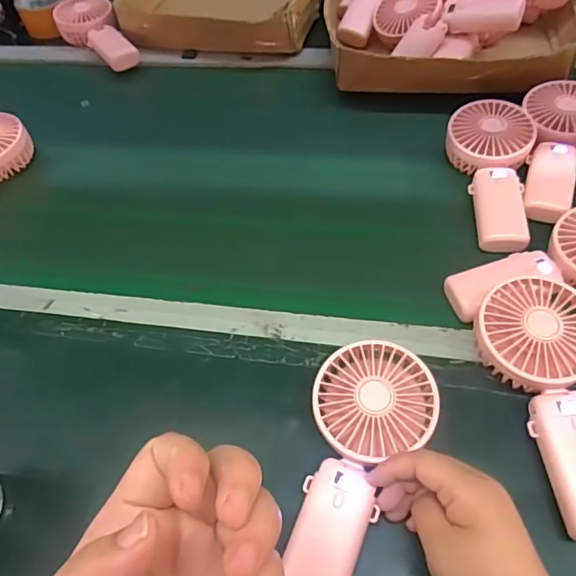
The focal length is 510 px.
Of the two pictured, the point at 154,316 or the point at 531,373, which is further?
the point at 154,316

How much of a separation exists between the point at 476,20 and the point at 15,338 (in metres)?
0.625

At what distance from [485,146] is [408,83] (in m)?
0.142

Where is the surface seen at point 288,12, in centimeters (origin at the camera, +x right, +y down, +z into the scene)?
(0.0, -37.1, 66.9)

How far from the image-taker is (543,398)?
14.60 inches

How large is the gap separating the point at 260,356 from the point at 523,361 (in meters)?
0.207

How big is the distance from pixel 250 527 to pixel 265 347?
0.256 meters

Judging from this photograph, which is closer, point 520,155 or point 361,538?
point 361,538

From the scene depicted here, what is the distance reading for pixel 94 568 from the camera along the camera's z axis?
0.158 m

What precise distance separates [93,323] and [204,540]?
12.40 inches

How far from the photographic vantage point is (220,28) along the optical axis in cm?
67.9

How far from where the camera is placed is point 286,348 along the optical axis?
0.440m

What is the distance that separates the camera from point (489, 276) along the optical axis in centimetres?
44.6

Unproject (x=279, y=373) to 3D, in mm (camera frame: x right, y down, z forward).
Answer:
(-8, 72, 429)

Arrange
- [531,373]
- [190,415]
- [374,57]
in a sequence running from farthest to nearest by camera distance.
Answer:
1. [374,57]
2. [190,415]
3. [531,373]

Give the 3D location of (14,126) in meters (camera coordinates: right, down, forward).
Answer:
(-0.332, -0.196, 0.603)

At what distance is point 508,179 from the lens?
504 millimetres

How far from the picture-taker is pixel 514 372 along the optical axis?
0.372 m

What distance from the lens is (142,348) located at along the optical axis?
1.468ft

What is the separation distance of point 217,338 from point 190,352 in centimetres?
2.7

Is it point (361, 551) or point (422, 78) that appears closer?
point (361, 551)

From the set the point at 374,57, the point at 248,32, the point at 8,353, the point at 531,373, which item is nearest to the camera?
the point at 531,373

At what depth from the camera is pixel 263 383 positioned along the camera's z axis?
42.6 centimetres
